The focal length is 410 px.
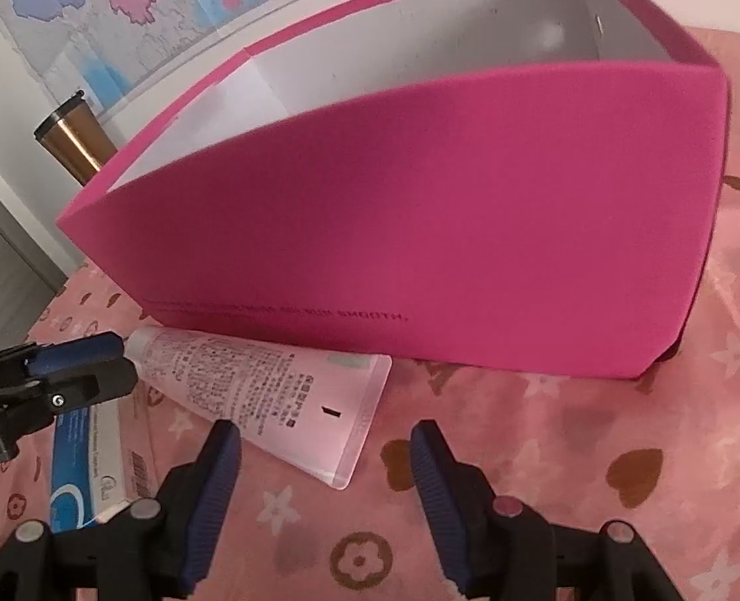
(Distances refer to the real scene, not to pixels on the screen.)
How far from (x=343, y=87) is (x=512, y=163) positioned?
0.296 metres

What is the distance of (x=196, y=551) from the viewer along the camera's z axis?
0.065 metres

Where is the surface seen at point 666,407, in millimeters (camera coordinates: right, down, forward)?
(98, 32, 103)

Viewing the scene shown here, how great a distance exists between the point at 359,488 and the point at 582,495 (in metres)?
0.075

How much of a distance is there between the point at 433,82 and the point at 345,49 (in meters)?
0.276

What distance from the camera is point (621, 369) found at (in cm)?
11.5

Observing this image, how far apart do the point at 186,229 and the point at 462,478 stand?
125 mm

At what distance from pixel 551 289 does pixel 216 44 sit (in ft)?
1.439

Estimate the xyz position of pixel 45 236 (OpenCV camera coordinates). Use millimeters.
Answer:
(-1122, -252, 1080)

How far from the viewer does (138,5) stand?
1.086 feet

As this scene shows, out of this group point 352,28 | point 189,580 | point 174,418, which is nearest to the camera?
point 189,580

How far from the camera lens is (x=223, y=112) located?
29.6 cm

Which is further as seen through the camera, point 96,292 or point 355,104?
point 96,292

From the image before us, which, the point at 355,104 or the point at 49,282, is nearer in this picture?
the point at 355,104

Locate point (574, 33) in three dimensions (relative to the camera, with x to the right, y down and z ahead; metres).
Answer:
(0.148, -0.187, 0.211)

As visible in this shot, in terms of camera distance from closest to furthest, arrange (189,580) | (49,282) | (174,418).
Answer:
(189,580) → (174,418) → (49,282)

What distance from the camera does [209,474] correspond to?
0.272 ft

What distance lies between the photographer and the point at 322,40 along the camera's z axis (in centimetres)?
28.6

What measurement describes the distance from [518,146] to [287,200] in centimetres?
6.4

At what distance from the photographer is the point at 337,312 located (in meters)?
0.151

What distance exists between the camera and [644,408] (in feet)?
0.350

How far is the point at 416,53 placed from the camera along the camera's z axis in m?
0.274

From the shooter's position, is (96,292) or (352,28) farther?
(96,292)
